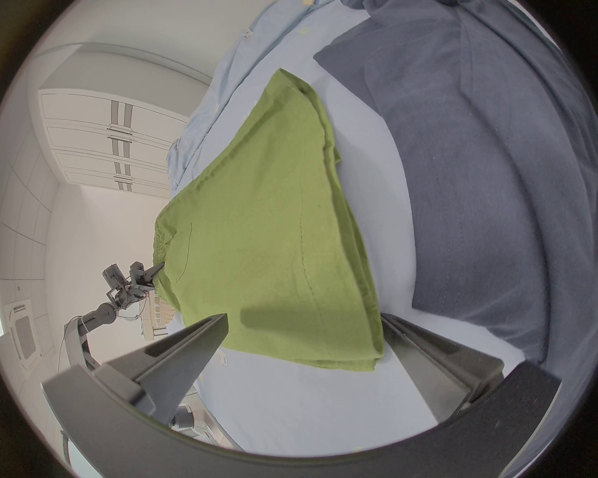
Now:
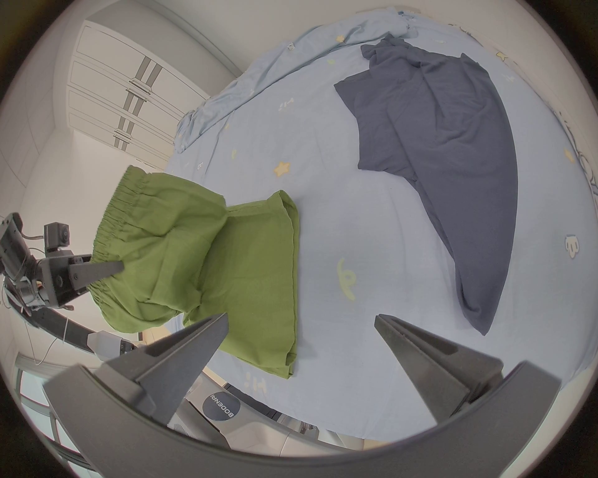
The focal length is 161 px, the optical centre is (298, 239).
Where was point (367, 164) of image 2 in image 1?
[441, 295]
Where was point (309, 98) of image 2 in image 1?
hidden
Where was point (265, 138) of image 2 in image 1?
hidden
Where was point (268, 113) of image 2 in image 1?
[231, 134]
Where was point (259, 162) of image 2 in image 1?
hidden
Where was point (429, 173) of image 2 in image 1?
out of view
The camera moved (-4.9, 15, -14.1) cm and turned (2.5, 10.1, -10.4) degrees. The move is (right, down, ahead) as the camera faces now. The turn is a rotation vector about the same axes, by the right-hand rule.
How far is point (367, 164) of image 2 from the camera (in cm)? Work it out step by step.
In image 1: (441, 295)
Lens distortion: too large to triangulate
Depth by eye ≈ 21.0 cm
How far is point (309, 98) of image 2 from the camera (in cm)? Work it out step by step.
In image 1: hidden, so can't triangulate
Depth by eye ≈ 32.1 cm
